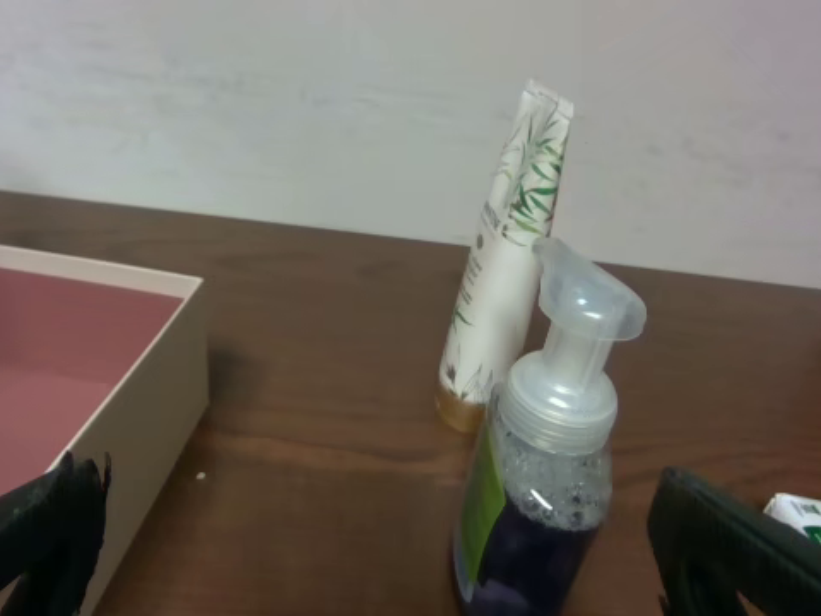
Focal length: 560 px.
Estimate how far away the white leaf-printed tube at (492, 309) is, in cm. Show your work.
Actual size ≈ 20.5 cm
Endpoints: (462, 430), (547, 90)
Size in the image = √((547 - 462)² + (430 - 90)²) = 350 px
Depth = focal length · actual size / size in the image = 560 · 20.5 / 350 = 32.8 cm
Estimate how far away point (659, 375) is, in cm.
43.9
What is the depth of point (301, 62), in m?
0.520
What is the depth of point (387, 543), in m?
0.281
